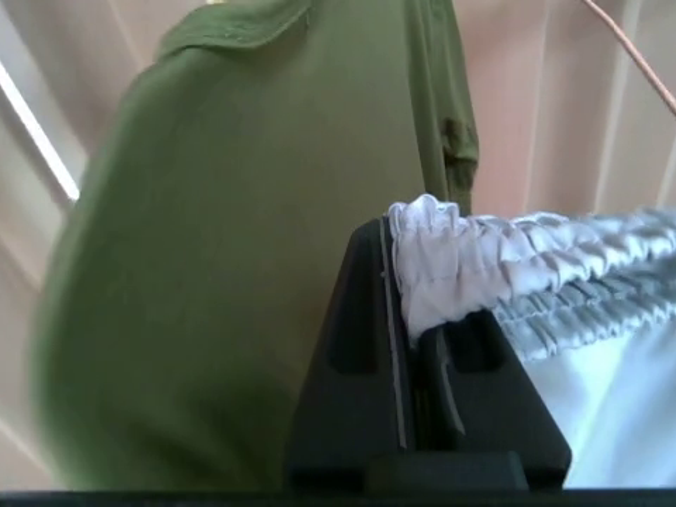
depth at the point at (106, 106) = 48.4 cm
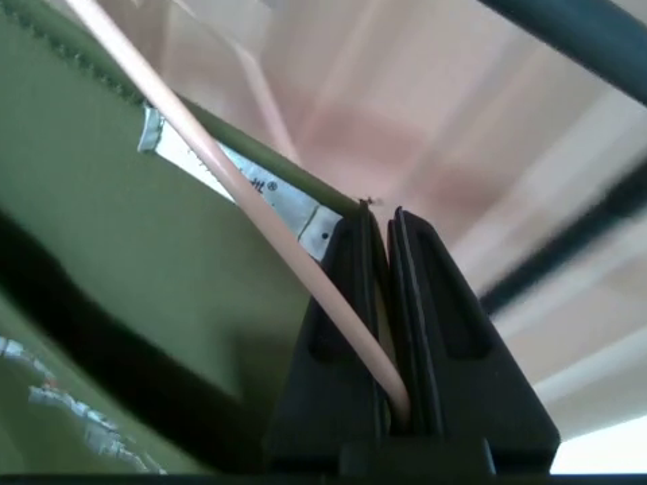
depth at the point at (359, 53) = 42.7 cm
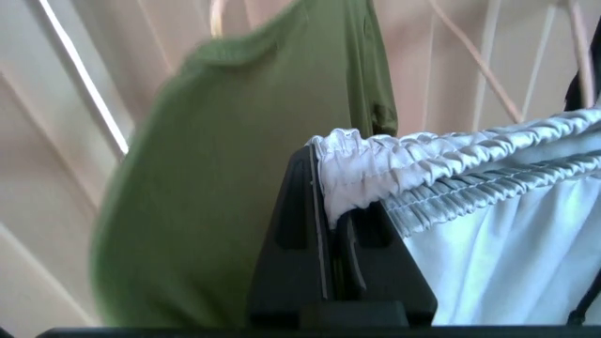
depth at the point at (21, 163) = 51.5 cm
